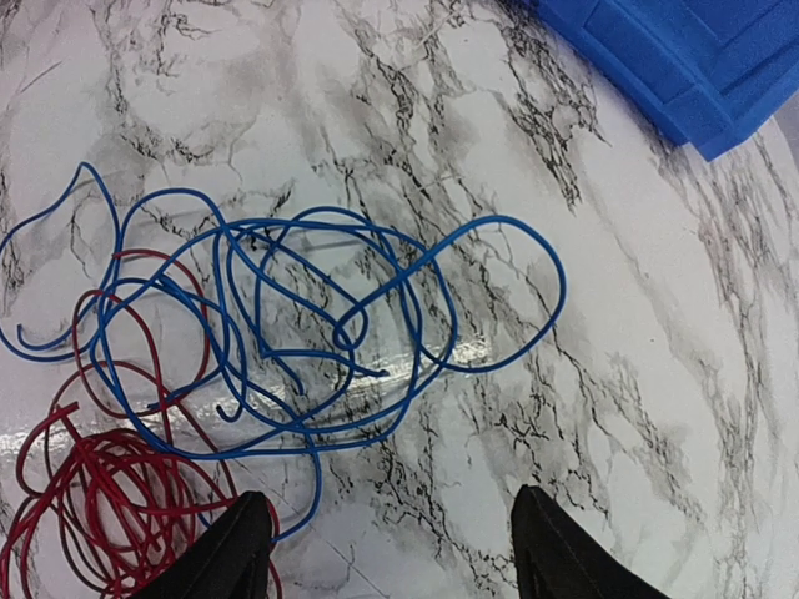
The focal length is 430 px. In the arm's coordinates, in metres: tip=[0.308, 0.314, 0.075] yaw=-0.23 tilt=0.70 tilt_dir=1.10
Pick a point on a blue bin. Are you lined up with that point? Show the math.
Blue bin: at (708, 68)
Going straight down, the gripper lands at: (359, 469)
Error right in the picture ≈ 0.284 m
Error up in the picture ≈ 0.268 m
Picture right, in the arm's axes = (cos(yaw), sin(yaw)) = (cos(-0.23), sin(-0.23)) = (0.974, -0.228)
Picture up, in the arm's axes = (-sin(yaw), cos(yaw)) = (0.228, 0.974)
Move = error right * picture right + error up * picture up = 0.284 * (0.974, -0.228) + 0.268 * (0.228, 0.974) = (0.338, 0.196) m
Target = tip + move = (0.308, 0.314) + (0.338, 0.196) = (0.646, 0.510) m
Distance to move = sqrt(0.338^2 + 0.196^2) = 0.391 m
Lined up (within 0.02 m)? 0.391 >= 0.02, so no
